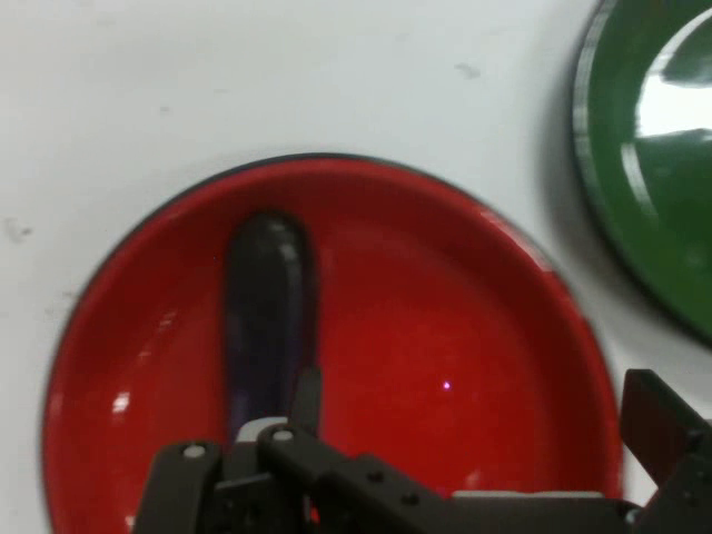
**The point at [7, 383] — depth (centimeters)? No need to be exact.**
Somewhere near 34 centimeters.

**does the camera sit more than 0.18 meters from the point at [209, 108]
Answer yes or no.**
yes

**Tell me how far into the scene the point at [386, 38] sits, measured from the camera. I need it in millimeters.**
That's 335 millimeters.

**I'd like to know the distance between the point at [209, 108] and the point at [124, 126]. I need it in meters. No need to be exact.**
Roughly 0.05 meters.

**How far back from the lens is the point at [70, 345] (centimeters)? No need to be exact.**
Close to 29 centimeters.

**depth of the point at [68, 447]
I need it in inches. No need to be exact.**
Looks like 12 inches.

